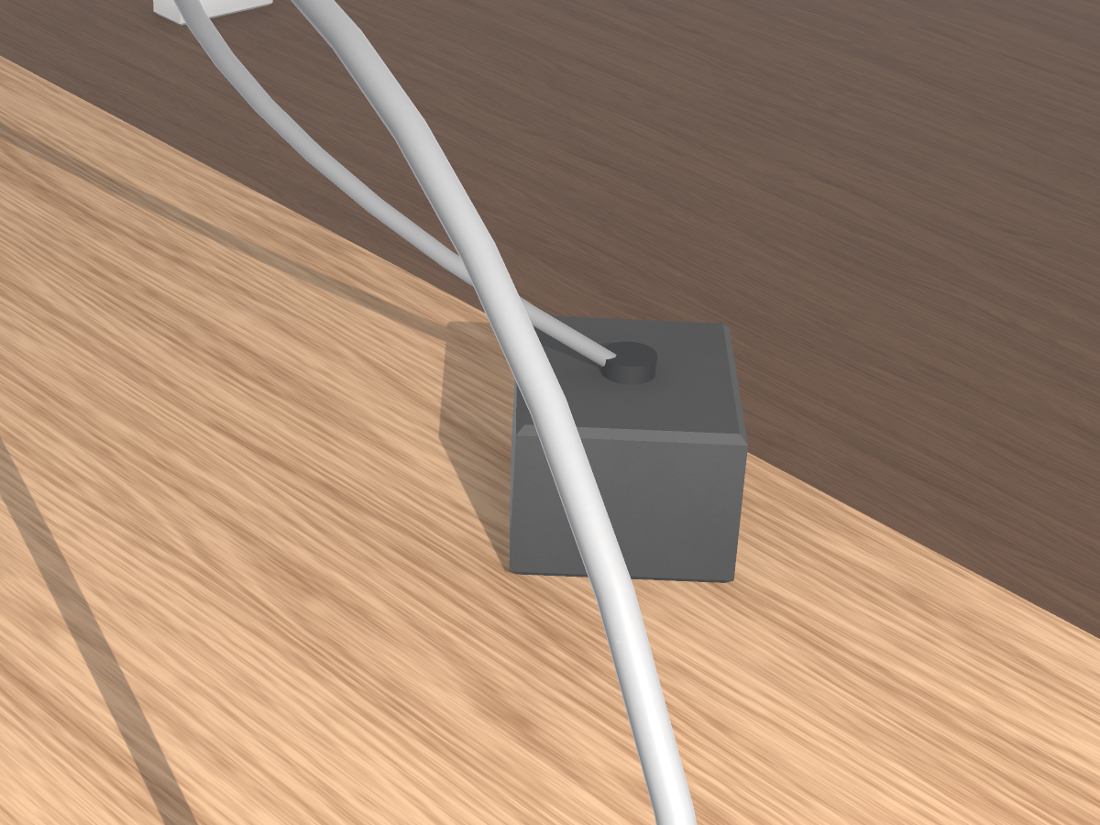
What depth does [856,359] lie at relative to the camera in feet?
7.801

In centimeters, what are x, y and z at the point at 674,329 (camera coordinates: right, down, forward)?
(3.3, -2.2, 62.3)

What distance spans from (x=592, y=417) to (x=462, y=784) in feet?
0.342

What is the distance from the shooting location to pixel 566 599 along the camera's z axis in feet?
1.916

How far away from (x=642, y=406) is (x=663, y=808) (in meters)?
0.327

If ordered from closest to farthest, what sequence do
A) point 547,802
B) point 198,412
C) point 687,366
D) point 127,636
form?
1. point 547,802
2. point 127,636
3. point 687,366
4. point 198,412

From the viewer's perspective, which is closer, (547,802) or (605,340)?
(547,802)

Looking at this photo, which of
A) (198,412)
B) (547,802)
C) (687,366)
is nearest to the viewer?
(547,802)

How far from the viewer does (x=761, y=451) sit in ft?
7.222

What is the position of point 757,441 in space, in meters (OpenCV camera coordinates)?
(0.194, 0.027, 2.218)

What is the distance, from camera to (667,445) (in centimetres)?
57.3

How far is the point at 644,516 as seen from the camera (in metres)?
0.583

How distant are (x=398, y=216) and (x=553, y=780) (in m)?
0.136

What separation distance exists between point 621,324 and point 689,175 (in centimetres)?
217.3

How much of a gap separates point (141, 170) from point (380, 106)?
52.3 cm

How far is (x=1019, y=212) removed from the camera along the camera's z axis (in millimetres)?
2732

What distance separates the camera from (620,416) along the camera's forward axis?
1.899 feet

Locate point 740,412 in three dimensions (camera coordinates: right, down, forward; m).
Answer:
(0.047, 0.000, 0.587)

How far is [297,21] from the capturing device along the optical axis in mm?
3178

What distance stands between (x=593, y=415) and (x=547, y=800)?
10.6 centimetres

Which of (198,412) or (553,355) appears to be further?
(198,412)

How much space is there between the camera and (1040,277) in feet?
8.452

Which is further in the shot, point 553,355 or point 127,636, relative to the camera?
point 553,355
